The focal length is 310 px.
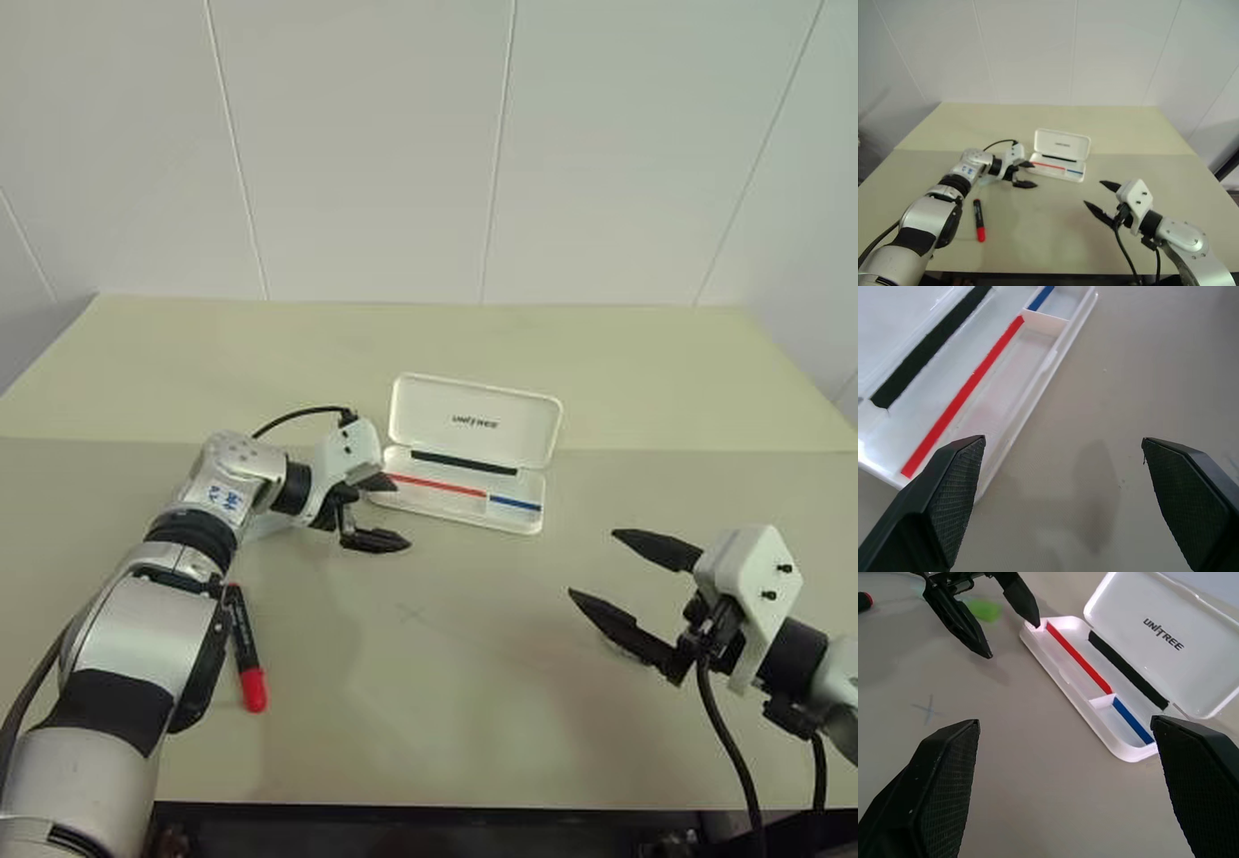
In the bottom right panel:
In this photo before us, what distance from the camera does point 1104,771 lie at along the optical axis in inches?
9.73

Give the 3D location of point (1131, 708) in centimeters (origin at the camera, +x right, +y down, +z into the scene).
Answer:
(8.1, -0.6, 30.0)

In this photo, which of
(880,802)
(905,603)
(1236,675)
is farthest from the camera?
(905,603)

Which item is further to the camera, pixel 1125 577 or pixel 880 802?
pixel 1125 577

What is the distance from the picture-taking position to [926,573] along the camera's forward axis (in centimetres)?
24.7

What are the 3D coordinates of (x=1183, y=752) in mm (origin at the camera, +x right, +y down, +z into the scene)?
(36, 10, 83)

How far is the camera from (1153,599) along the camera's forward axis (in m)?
0.335

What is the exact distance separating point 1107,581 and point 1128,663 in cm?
11.3

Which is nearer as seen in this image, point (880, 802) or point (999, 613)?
point (880, 802)

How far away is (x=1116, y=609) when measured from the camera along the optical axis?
37.1 cm

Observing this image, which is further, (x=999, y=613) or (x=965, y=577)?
(x=999, y=613)

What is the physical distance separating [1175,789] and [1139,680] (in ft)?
0.866

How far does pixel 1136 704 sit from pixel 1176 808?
231mm

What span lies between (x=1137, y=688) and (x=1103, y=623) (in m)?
0.107

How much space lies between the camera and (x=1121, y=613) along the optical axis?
36.8cm

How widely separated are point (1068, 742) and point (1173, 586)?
200 millimetres

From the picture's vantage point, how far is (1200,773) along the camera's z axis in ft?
0.244

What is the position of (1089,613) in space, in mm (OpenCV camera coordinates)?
(54, -135, 400)

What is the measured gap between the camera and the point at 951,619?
0.864 feet

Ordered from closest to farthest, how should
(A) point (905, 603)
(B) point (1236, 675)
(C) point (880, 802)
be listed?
(C) point (880, 802)
(B) point (1236, 675)
(A) point (905, 603)

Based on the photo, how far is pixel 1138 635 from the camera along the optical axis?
35.4 centimetres

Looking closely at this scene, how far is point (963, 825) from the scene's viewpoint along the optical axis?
0.280 feet

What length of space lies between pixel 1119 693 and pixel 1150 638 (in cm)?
8.4
